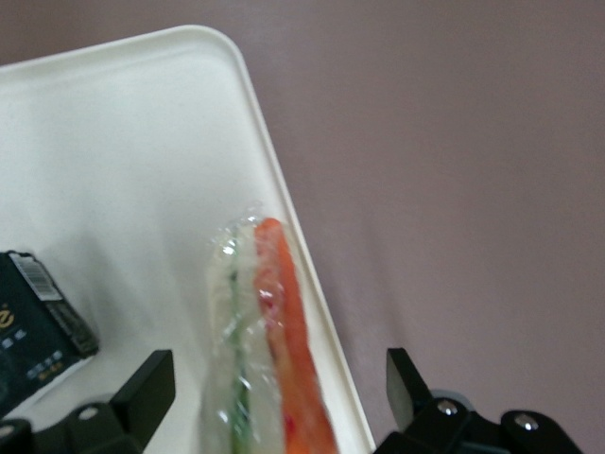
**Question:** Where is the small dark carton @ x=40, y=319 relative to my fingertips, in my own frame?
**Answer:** 5.1 inches left / 0.1 inches up / 1.3 inches forward

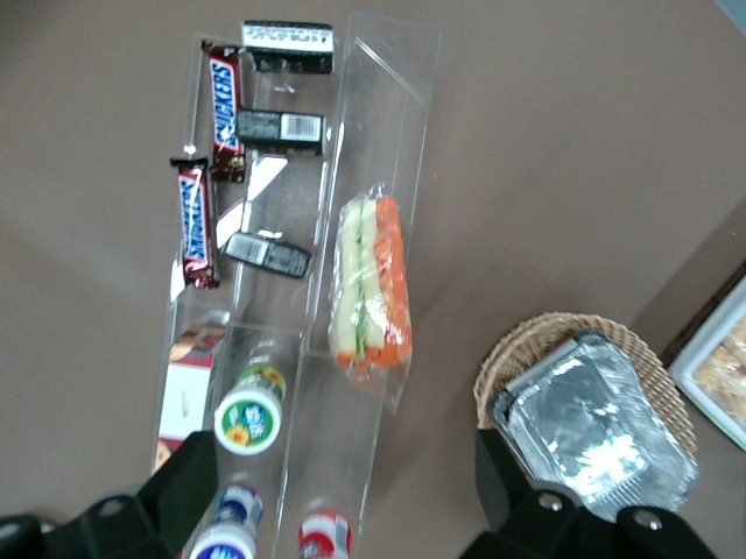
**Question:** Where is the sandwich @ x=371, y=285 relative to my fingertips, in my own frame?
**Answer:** 0.2 inches right / 1.1 inches up / 6.7 inches forward

